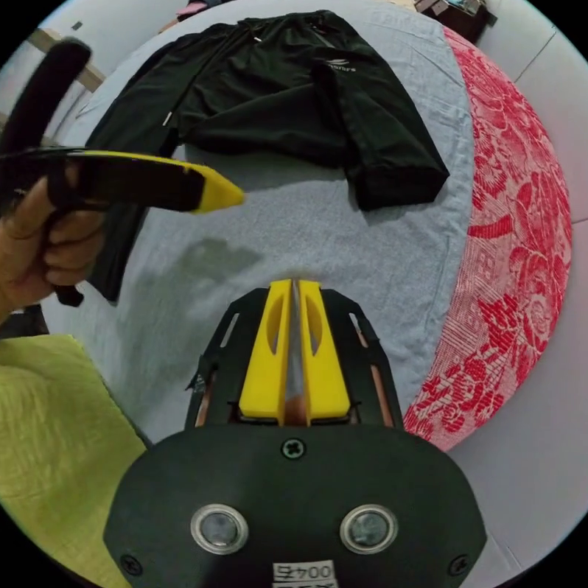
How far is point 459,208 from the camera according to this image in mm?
254

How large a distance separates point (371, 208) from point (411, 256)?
3.58 inches

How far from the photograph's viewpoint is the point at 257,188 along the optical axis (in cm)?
26.6

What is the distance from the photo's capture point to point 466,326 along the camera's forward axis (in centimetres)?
25.7

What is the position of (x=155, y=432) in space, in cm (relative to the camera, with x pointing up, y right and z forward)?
(-27.7, -27.8, 30.2)

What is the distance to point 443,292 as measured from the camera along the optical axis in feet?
0.862

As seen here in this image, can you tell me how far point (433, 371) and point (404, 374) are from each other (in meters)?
0.047

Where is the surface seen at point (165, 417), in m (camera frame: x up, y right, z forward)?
(-0.227, -0.237, 0.297)

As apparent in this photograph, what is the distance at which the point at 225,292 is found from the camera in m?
0.279

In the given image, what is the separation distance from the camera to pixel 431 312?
269 millimetres

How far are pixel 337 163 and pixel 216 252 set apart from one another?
0.218 m

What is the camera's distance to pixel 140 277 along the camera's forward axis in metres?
0.279

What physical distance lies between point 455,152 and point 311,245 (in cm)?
33.5

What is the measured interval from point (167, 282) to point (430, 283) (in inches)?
15.56

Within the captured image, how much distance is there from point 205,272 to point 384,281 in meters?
0.254

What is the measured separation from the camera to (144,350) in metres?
0.289

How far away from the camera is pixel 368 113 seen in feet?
0.830

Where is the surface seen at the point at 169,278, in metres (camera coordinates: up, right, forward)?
(0.024, -0.189, 0.278)
